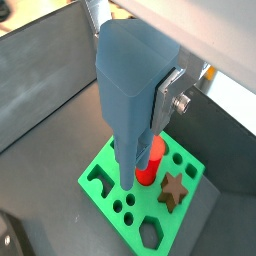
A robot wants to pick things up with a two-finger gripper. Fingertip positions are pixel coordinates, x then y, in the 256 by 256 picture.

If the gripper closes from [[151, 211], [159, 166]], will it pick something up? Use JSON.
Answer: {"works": false, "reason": "blocked"}

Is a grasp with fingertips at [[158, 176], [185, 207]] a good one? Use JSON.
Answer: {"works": false, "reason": "blocked"}

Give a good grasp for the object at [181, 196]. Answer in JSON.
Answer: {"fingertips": [[169, 217], [172, 172]]}

